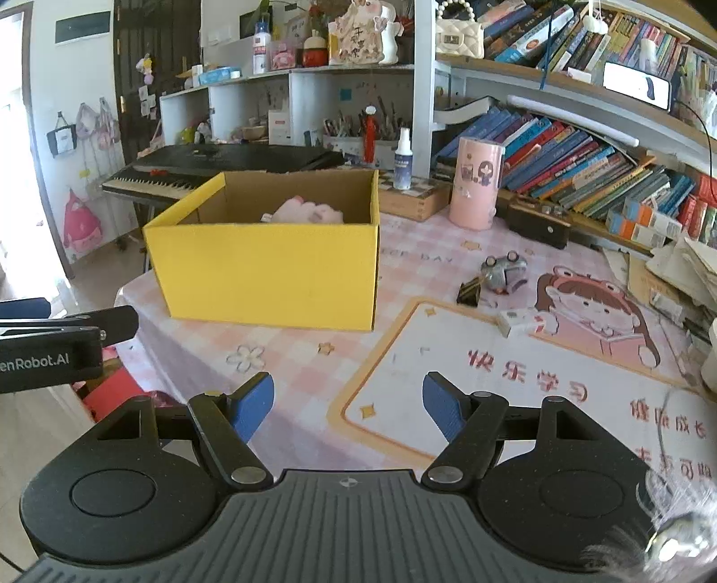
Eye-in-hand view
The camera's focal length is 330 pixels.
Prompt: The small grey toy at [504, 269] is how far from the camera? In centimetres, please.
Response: Around 38.1 centimetres

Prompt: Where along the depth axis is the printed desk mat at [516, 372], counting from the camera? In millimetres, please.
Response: Around 292 millimetres

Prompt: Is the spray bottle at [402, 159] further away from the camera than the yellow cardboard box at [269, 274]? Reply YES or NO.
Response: YES

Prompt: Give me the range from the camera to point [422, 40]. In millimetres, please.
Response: Around 520 millimetres

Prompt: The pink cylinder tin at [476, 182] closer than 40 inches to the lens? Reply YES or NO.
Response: YES

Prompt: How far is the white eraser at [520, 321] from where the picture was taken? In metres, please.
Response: Around 0.334 metres

